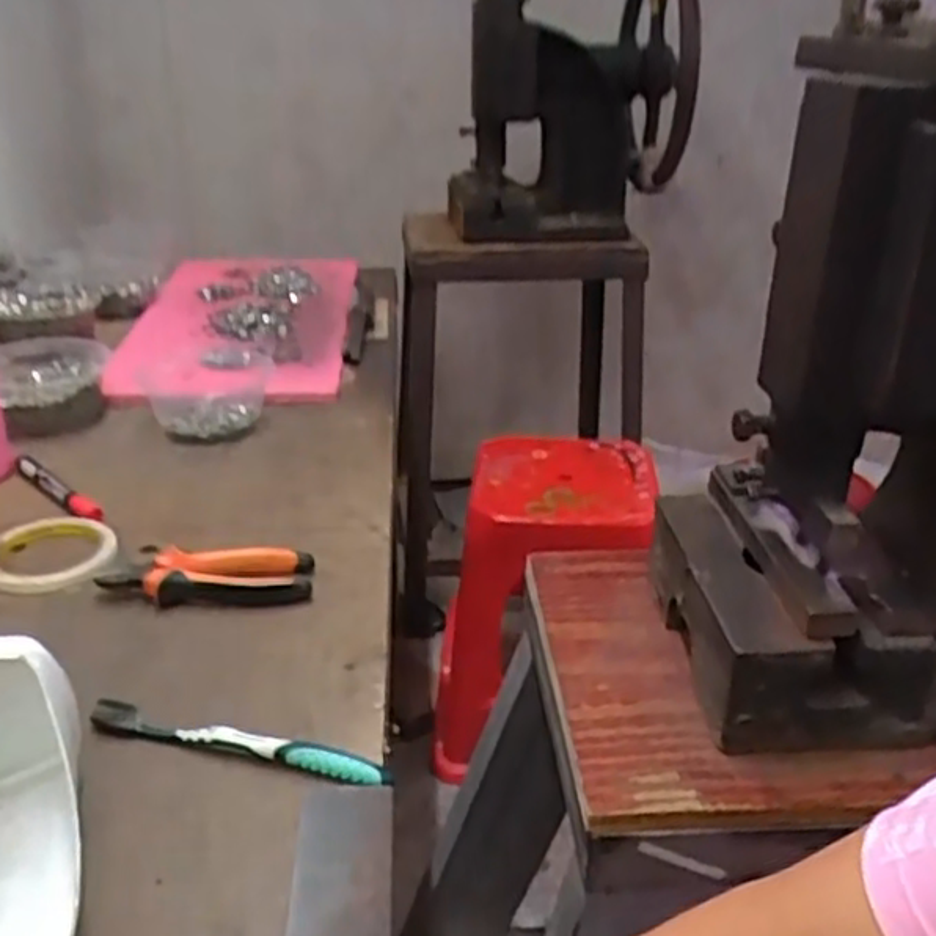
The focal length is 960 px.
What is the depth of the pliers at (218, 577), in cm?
70.6
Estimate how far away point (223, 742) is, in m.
0.55
